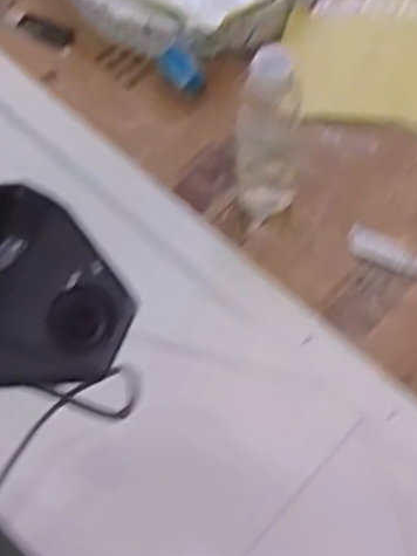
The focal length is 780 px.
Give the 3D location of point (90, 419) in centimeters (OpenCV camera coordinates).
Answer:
(-9.6, 11.6, 64.4)

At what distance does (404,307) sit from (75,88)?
38.0cm

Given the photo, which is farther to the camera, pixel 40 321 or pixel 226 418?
pixel 226 418

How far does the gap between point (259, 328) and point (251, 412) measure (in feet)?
0.24

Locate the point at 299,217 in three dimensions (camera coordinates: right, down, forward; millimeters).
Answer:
(85, -57, 726)

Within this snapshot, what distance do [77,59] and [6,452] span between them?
1.323ft

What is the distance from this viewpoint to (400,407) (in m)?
0.64

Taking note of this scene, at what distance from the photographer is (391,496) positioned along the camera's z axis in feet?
1.98

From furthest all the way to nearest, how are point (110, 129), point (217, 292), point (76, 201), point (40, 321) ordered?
point (110, 129) → point (217, 292) → point (76, 201) → point (40, 321)

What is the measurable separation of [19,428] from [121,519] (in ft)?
0.45

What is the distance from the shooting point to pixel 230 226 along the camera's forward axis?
724mm

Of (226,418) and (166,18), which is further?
(166,18)

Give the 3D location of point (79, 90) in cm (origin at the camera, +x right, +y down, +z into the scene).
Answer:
(-12.4, -18.1, 77.7)

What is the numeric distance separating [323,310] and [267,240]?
86 millimetres

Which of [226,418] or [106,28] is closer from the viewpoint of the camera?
[226,418]

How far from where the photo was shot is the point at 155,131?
2.522 ft

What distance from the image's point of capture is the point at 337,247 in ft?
2.33

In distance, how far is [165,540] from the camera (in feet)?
2.18

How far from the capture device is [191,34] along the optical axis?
77.2cm

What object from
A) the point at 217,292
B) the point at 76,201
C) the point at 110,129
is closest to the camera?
the point at 76,201

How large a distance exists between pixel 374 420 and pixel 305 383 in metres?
0.07

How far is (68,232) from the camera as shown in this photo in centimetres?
13.3

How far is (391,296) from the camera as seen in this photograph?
686 mm
